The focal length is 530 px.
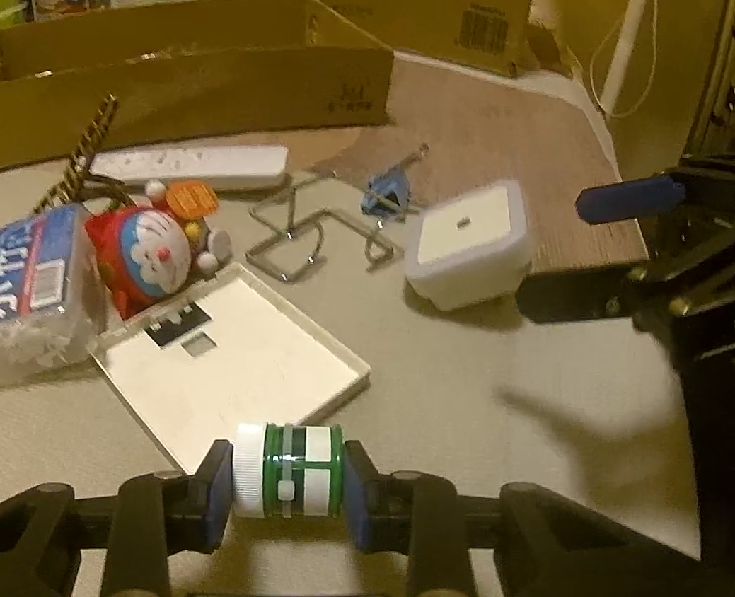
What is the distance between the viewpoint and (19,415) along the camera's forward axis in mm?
176

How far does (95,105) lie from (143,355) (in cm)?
20.1

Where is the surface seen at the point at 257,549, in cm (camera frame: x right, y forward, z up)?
(-3.5, 16.0, -8.4)

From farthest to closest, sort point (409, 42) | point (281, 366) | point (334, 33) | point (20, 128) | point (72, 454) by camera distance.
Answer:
point (409, 42) → point (334, 33) → point (20, 128) → point (281, 366) → point (72, 454)

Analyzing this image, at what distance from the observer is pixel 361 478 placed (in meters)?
0.110

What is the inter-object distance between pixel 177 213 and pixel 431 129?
26.1 centimetres

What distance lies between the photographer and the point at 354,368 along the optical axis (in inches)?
8.71

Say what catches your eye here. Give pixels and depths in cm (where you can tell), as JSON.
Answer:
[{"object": "Doraemon toy", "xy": [151, 251], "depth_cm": 20.9}, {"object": "white remote", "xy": [197, 164], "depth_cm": 30.0}, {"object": "white flat tray", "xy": [233, 364], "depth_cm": 21.5}, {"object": "white cap", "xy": [249, 471], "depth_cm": 12.9}, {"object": "wire stand", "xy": [317, 233]}, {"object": "blue label", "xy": [31, 293], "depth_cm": 17.9}]

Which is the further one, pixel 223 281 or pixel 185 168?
pixel 185 168

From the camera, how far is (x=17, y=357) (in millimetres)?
178

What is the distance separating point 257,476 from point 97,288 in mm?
136

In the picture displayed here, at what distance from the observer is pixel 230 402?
0.201m

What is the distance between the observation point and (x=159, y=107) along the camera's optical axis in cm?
32.6

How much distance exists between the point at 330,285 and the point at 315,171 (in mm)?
113

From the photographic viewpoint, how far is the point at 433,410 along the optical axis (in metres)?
0.218

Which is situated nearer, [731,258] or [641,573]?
[641,573]

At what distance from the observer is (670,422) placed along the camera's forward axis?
232 millimetres

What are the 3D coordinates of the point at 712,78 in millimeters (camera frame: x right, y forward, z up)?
(721, 843, 447)
